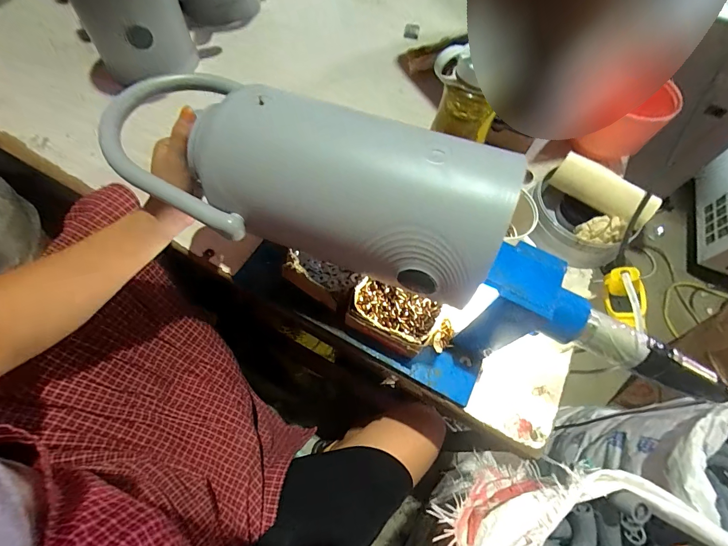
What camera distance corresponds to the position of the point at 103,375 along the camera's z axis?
454 millimetres

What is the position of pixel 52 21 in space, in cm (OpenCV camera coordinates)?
(-59.0, -47.7, 66.9)

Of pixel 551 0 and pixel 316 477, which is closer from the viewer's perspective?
pixel 316 477

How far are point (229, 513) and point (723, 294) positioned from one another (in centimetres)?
187.7

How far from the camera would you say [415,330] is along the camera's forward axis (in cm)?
43.4

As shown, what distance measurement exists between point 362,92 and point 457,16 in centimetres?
53.0

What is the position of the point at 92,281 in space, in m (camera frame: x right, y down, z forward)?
(-0.300, 0.009, 0.390)

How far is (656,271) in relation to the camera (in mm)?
1424

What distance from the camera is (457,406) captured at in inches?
17.65

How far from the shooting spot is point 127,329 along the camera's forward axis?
48.2 centimetres

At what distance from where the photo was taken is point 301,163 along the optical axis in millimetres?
358

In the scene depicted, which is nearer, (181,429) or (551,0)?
(181,429)

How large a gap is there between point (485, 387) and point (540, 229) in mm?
248

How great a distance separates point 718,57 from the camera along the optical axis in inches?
35.83

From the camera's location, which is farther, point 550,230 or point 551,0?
point 551,0

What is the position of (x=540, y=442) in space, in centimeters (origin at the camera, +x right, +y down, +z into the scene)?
(21.9, 21.0, 43.8)

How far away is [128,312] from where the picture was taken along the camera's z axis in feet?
1.582

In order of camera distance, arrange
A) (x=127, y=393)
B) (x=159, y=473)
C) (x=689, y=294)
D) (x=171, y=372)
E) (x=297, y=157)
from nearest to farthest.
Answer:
(x=297, y=157), (x=159, y=473), (x=127, y=393), (x=171, y=372), (x=689, y=294)

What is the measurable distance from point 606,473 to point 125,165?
67.3cm

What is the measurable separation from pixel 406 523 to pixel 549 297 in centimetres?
93.1

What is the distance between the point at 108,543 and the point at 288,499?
308mm

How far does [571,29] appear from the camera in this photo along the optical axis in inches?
35.01

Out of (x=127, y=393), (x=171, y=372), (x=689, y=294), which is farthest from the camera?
(x=689, y=294)
